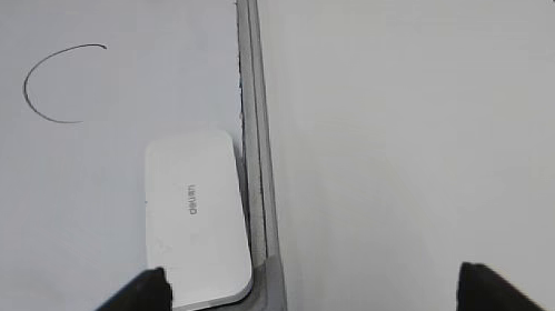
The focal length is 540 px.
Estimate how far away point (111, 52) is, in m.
0.452
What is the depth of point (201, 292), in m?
0.287
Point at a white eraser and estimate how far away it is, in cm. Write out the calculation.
Position in the image: (197, 237)
Edges: (146, 228), (243, 214)
Size in the image = sqrt((243 - 146)^2 + (228 - 214)^2) = 98 px
Physical size: about 5.6 cm
Depth = focal length * physical size / size in the image = 540 * 5.6 / 98 = 30.9 cm
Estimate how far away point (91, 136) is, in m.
0.393
